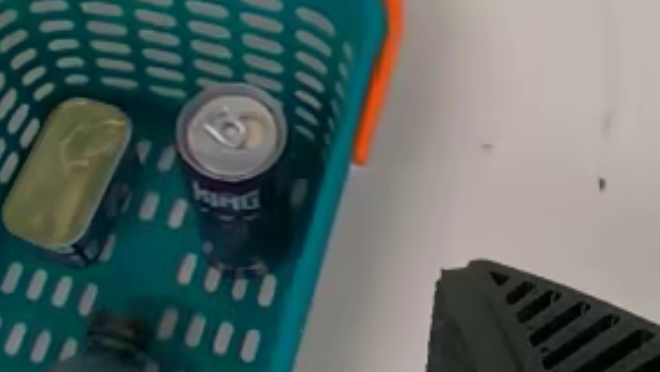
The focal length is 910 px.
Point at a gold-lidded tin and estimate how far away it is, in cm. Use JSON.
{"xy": [75, 184], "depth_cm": 56.5}
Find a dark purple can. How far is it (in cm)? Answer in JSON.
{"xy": [231, 126], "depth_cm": 45.5}
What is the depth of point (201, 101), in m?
0.460
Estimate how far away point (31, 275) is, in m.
0.598
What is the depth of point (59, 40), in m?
0.583
